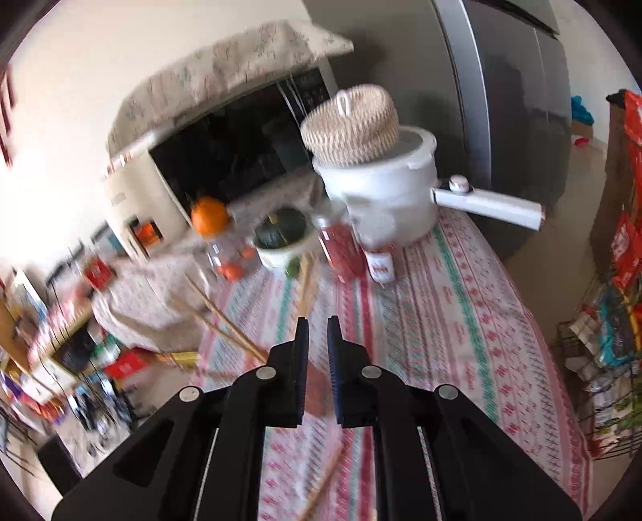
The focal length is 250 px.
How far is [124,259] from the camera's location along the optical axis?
2.053ft

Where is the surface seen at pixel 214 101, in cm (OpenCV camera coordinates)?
(-22.7, -36.2, 42.6)

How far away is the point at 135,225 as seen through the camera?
0.549 metres

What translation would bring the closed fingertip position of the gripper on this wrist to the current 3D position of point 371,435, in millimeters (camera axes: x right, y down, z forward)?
(68, 179, 123)

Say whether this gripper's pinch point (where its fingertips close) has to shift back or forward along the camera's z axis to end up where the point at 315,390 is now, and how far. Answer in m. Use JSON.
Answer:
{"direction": "forward", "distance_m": 0.171}

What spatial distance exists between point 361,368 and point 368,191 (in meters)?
0.343

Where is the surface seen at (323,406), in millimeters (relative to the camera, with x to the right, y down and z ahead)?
(9, 195, 303)

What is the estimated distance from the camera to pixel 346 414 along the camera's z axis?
0.206ft

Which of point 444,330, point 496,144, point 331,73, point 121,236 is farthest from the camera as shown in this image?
point 331,73

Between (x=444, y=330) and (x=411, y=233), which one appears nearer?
(x=444, y=330)

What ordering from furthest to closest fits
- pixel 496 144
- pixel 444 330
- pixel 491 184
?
1. pixel 491 184
2. pixel 496 144
3. pixel 444 330

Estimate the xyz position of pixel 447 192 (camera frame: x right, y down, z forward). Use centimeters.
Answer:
(22.6, -12.6, 37.1)

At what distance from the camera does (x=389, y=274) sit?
38.4cm

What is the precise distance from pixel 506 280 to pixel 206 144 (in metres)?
0.666

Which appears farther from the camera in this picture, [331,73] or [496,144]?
[331,73]

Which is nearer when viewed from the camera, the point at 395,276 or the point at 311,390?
the point at 311,390

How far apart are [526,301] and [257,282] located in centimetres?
78.8

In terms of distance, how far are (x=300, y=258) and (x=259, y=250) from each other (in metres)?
0.095

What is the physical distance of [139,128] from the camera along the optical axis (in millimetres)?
358

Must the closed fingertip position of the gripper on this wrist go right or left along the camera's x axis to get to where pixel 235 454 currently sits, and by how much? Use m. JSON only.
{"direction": "left", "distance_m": 0.020}

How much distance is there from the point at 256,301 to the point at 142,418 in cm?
77.1

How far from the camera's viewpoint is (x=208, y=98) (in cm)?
40.9

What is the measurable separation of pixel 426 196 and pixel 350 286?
0.700ft

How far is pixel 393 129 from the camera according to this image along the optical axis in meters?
0.344

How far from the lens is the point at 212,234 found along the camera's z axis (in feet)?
1.602

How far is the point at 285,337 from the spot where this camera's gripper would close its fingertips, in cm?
30.1

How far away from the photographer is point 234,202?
0.590m
